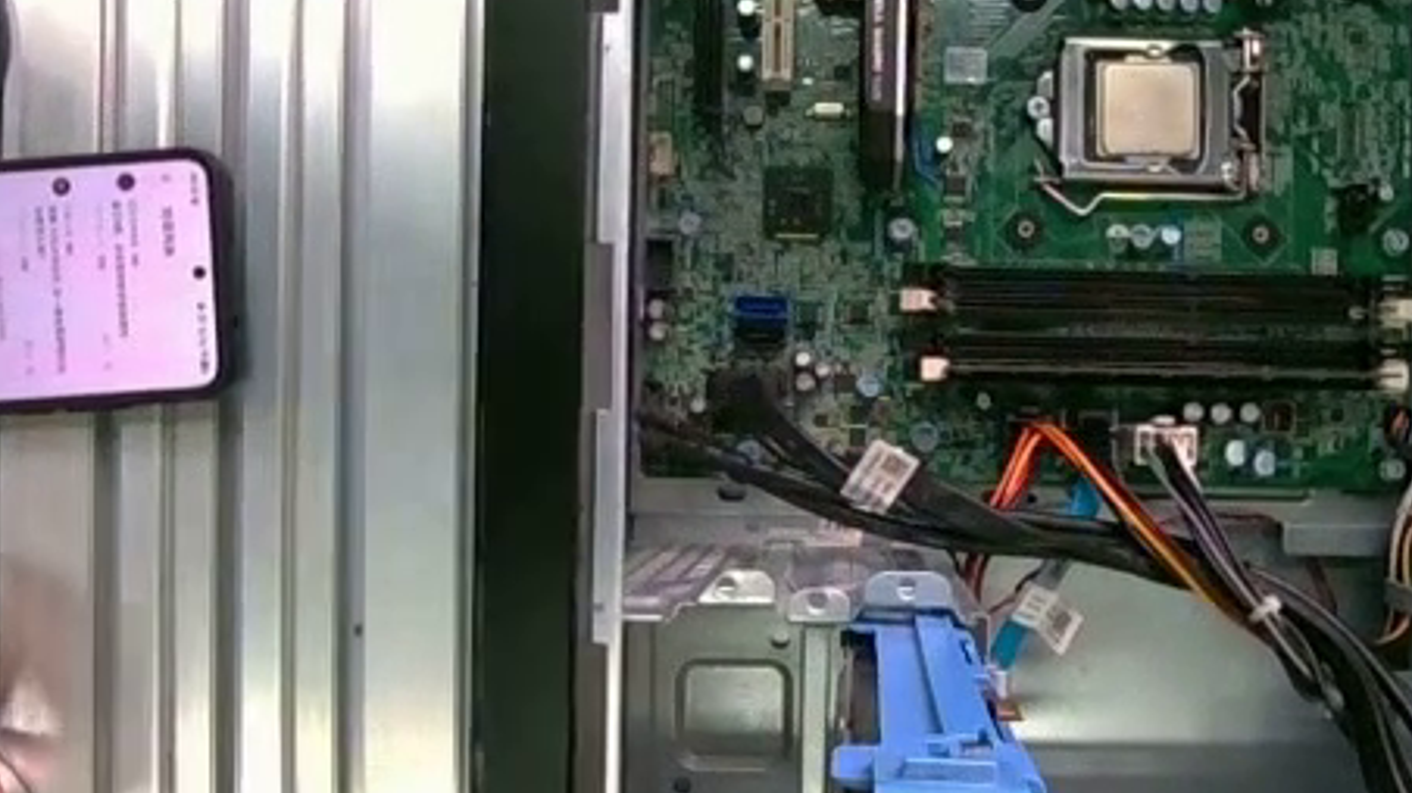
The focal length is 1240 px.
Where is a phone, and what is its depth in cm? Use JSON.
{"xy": [35, 285], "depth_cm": 38.7}
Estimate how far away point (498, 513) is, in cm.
22.9
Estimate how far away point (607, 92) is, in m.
0.236
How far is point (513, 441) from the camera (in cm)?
22.9
